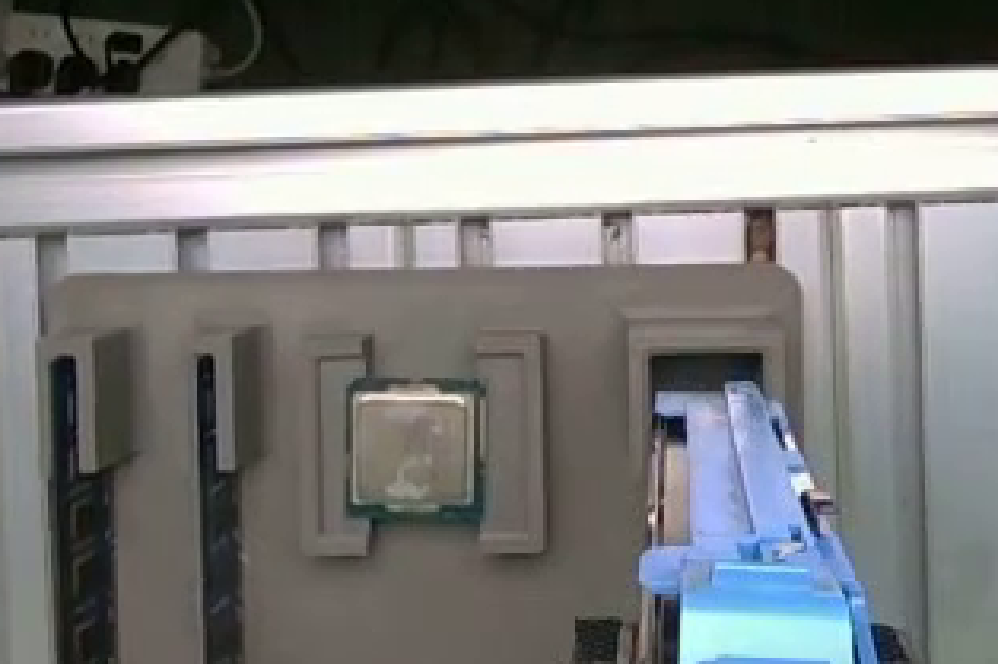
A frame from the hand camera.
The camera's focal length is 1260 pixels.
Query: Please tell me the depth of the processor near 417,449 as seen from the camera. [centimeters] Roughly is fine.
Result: 33 cm
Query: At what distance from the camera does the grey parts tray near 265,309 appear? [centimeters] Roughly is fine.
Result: 34 cm
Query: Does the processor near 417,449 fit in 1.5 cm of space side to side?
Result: no
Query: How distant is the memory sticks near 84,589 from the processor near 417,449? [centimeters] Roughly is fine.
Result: 10 cm
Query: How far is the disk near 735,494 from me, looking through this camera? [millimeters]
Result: 176 mm
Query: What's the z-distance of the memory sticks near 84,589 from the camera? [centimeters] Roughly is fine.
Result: 33 cm
